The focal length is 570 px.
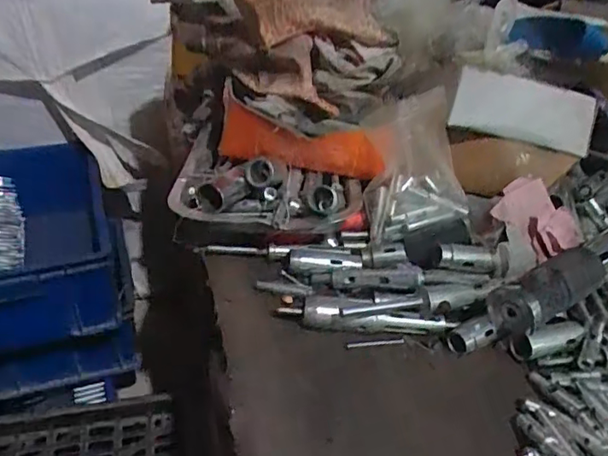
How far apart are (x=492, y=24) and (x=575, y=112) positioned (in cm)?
12.7

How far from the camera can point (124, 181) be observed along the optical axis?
1.100 metres

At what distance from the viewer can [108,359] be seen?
98.3cm

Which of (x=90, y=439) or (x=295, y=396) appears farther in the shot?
(x=90, y=439)

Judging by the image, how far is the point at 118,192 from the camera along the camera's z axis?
1075 mm

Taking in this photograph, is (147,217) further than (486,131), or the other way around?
(147,217)

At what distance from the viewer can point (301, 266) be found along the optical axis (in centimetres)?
52.5

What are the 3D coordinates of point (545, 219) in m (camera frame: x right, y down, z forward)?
(0.229, -0.008, 0.538)

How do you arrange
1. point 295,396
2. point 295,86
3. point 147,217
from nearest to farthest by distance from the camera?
point 295,396
point 295,86
point 147,217

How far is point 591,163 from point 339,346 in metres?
0.391

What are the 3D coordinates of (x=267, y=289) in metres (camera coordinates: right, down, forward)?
(-0.032, 0.055, 0.508)

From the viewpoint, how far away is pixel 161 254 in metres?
1.227

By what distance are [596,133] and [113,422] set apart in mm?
714

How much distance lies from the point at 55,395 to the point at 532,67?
2.954ft

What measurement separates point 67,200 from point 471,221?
31.59 inches

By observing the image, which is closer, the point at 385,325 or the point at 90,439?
the point at 385,325

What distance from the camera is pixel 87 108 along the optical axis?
1030 millimetres

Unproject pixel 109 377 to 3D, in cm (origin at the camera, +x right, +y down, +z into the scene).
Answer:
(-34.0, 26.1, 100.0)

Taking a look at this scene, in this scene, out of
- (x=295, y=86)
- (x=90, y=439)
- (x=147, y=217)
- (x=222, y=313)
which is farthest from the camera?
(x=147, y=217)

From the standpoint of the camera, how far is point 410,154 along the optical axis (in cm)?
56.5

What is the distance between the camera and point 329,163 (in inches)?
21.60

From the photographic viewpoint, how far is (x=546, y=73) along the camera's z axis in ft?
2.055

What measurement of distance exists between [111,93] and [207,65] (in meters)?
0.479
